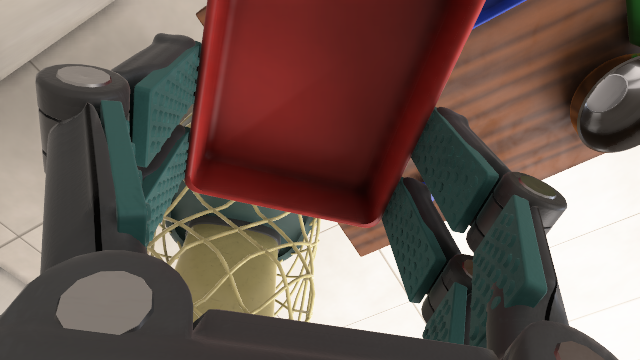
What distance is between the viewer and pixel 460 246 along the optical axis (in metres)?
1.66

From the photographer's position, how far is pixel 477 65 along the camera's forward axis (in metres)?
0.41

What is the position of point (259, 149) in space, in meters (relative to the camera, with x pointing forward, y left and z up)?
(0.160, 0.025, 0.013)

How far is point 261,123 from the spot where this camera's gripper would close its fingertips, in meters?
0.04

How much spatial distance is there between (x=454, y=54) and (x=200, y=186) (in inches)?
3.90

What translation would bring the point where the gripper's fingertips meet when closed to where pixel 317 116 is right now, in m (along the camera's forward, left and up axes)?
(0.025, -0.004, 0.018)

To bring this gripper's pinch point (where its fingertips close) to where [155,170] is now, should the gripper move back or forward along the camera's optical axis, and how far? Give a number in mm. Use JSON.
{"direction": "back", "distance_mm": 21}

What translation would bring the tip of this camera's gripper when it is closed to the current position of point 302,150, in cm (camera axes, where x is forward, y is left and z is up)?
(3.2, 0.2, 0.5)

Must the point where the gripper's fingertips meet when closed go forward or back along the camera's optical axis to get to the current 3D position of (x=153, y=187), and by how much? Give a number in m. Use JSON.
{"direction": "back", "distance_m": 0.027}

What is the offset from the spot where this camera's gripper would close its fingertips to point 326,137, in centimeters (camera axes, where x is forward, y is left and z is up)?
(3.0, -0.8, 1.0)

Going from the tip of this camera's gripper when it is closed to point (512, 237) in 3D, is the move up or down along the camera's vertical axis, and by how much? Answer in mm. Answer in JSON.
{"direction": "down", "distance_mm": 19}

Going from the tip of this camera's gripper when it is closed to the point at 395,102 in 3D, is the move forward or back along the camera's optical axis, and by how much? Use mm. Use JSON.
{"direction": "forward", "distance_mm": 23}

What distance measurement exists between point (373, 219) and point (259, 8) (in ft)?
0.29

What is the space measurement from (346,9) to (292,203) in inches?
2.90

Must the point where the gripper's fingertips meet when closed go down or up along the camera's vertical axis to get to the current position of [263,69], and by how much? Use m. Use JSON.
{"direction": "up", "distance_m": 0.034}

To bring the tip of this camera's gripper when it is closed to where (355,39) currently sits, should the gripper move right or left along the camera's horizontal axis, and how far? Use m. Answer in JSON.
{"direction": "right", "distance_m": 0.018}

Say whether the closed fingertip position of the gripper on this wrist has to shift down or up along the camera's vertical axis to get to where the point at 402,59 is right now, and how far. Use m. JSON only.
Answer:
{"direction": "up", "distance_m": 0.038}

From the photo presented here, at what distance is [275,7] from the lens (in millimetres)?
131

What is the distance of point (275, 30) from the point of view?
0.444 ft

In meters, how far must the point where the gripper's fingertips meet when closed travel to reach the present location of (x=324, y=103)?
0.03
